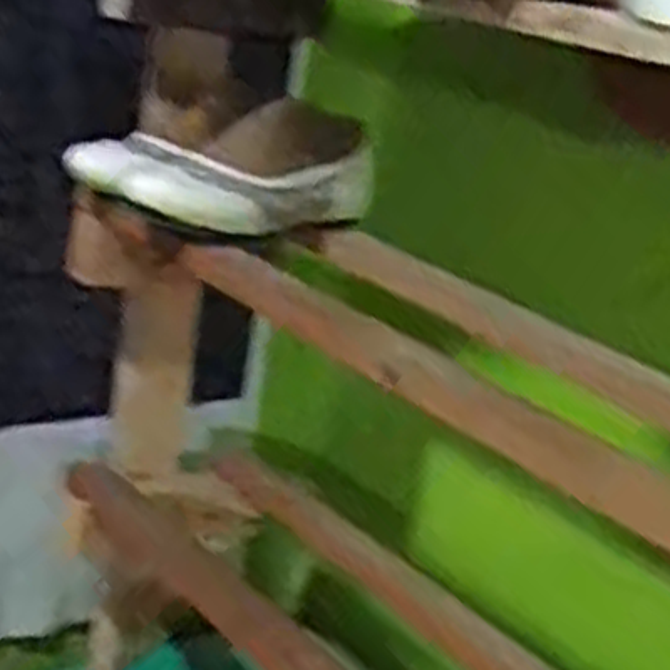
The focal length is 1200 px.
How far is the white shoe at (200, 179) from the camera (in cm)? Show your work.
Edges: (70, 177), (364, 130)
Actual size across the view ≈ 23.2 cm
Apparent size = sqrt((364 - 70)^2 + (177 - 130)^2) = 298 px
Distance = focal length * actual size / apparent size = 1200 * 23.2 / 298 = 93.4 cm
